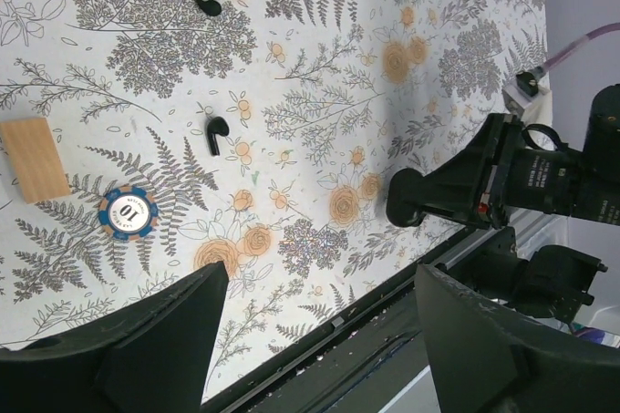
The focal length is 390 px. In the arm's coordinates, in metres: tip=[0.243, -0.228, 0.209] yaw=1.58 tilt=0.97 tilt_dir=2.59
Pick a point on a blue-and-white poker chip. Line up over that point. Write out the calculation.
Blue-and-white poker chip: at (128, 215)
Where the gripper would land: (164, 225)
Gap right in the picture ≈ -0.027 m
Gap up in the picture ≈ 0.009 m
Picture right, in the arm's axes = (cos(yaw), sin(yaw)) = (cos(1.58), sin(1.58)) = (-0.009, 1.000)
Picture up, in the arm's axes = (-sin(yaw), cos(yaw)) = (-1.000, -0.009)
Move = gap right × picture right + gap up × picture up = -0.027 × (-0.009, 1.000) + 0.009 × (-1.000, -0.009) = (-0.009, -0.027) m
Target = tip + move = (0.243, -0.228) + (-0.009, -0.027) = (0.234, -0.255) m
Distance to move = √((-0.009)² + (-0.027)²) = 0.028 m
Lined up already (within 0.02 m)? 0.028 ≥ 0.02, so no
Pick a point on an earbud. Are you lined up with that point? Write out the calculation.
Earbud: at (216, 127)
Where the gripper would land: (164, 225)
Gap right in the picture ≈ 0.040 m
Gap up in the picture ≈ 0.078 m
Picture right, in the arm's axes = (cos(yaw), sin(yaw)) = (cos(1.58), sin(1.58)) = (-0.009, 1.000)
Picture up, in the arm's axes = (-sin(yaw), cos(yaw)) = (-1.000, -0.009)
Move = gap right × picture right + gap up × picture up = 0.040 × (-0.009, 1.000) + 0.078 × (-1.000, -0.009) = (-0.078, 0.039) m
Target = tip + move = (0.243, -0.228) + (-0.078, 0.039) = (0.165, -0.189) m
Distance to move = √((-0.078)² + 0.039²) = 0.087 m
Lined up (within 0.02 m)? 0.087 ≥ 0.02, so no
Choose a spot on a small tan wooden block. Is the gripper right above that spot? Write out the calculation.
Small tan wooden block: at (25, 133)
Where the gripper would land: (164, 225)
Gap right in the picture ≈ -0.084 m
Gap up in the picture ≈ 0.063 m
Picture right, in the arm's axes = (cos(yaw), sin(yaw)) = (cos(1.58), sin(1.58)) = (-0.009, 1.000)
Picture up, in the arm's axes = (-sin(yaw), cos(yaw)) = (-1.000, -0.009)
Move = gap right × picture right + gap up × picture up = -0.084 × (-0.009, 1.000) + 0.063 × (-1.000, -0.009) = (-0.062, -0.085) m
Target = tip + move = (0.243, -0.228) + (-0.062, -0.085) = (0.181, -0.313) m
Distance to move = √((-0.062)² + (-0.085)²) = 0.105 m
Lined up (within 0.02 m)? 0.105 ≥ 0.02, so no
